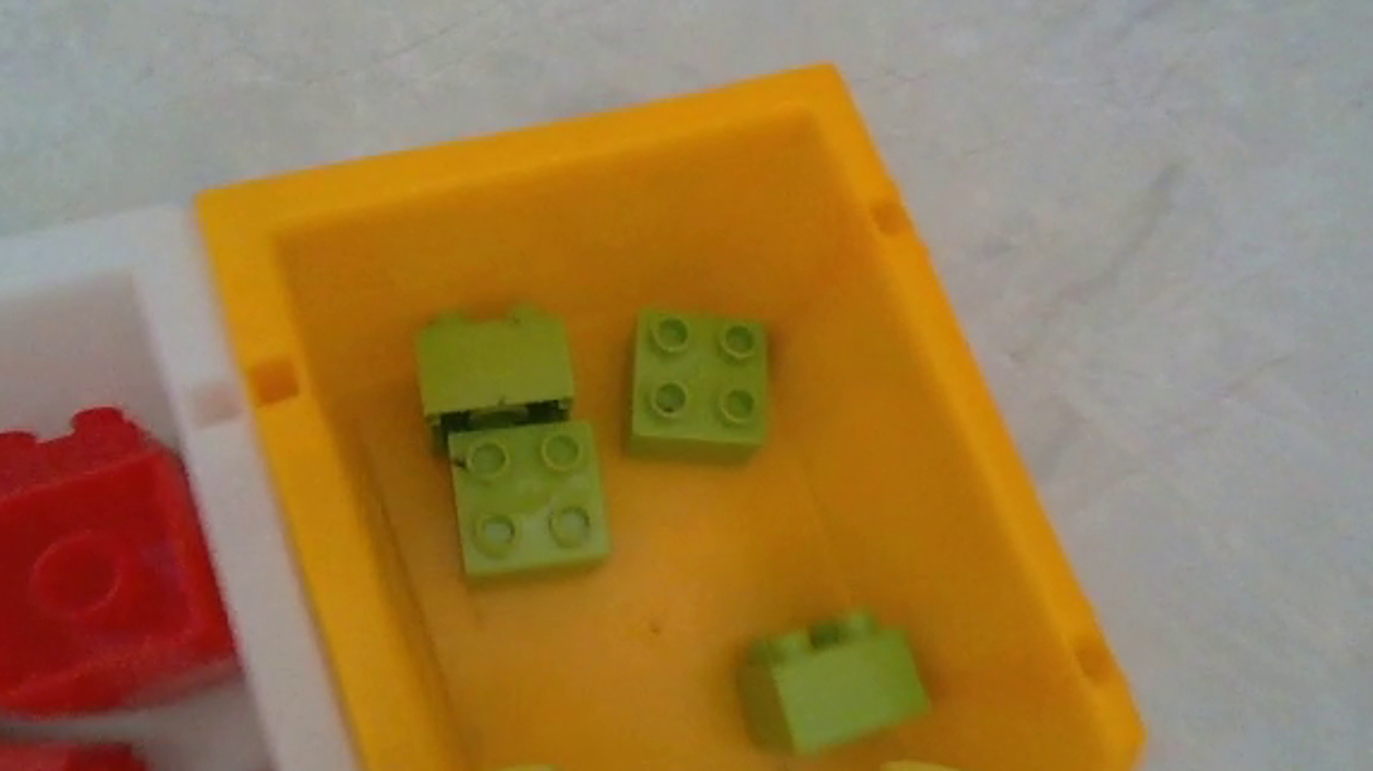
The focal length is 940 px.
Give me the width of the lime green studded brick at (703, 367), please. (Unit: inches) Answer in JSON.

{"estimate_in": 1.2}

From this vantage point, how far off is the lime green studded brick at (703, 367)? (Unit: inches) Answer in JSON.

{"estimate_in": 8.6}

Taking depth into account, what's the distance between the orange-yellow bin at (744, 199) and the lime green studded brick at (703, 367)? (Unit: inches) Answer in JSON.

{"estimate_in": 1.6}

